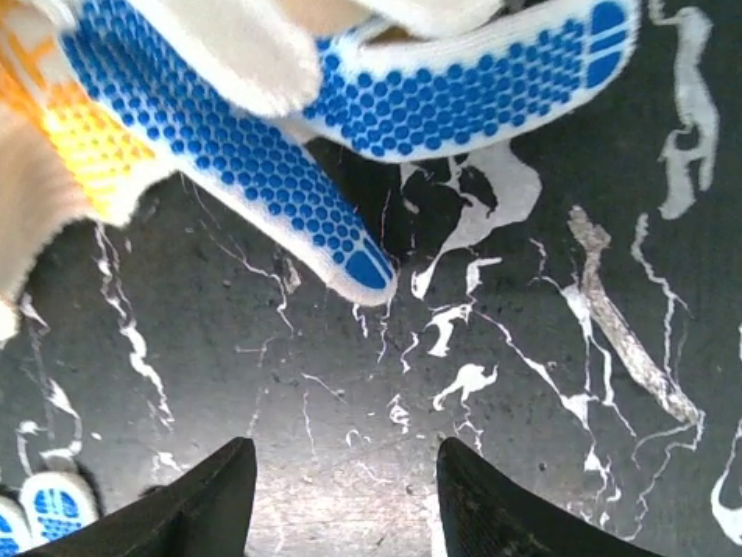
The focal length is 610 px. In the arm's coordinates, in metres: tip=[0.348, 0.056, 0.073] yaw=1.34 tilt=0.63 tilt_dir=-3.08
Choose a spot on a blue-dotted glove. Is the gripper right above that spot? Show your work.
Blue-dotted glove: pixel (398, 97)
Spot straight below the gripper: (382, 387)
Gap right in the image ≈ 0.007 m
Gap up in the image ≈ 0.083 m
Image right, in the arm's axes = (cos(yaw), sin(yaw)) = (cos(1.34), sin(1.34)) = (0.229, 0.973)
Image up, in the arm's axes = (-sin(yaw), cos(yaw)) = (-0.973, 0.229)
Move = gap right × image right + gap up × image up = 0.007 × (0.229, 0.973) + 0.083 × (-0.973, 0.229) = (-0.079, 0.026) m
New position = tip + move = (0.348, 0.056) + (-0.079, 0.026) = (0.269, 0.082) m
Length of the move = √((-0.079)² + 0.026²) = 0.083 m
Lined up (within 0.02 m)? 0.083 ≥ 0.02, so no
